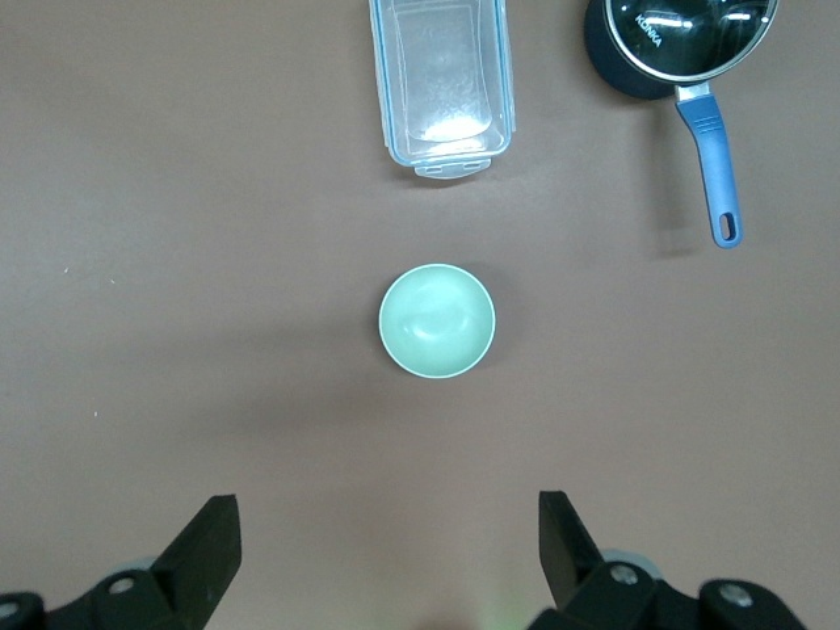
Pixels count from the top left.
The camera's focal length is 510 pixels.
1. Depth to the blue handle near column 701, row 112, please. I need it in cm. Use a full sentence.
The blue handle near column 701, row 112 lies at roughly 52.1cm from the camera.
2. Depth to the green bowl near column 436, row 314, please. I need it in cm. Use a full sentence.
The green bowl near column 436, row 314 lies at roughly 62.4cm from the camera.
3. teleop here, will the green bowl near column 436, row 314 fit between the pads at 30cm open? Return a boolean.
true
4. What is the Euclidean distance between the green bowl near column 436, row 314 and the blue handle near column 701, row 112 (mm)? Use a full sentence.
The green bowl near column 436, row 314 and the blue handle near column 701, row 112 are 358mm apart.
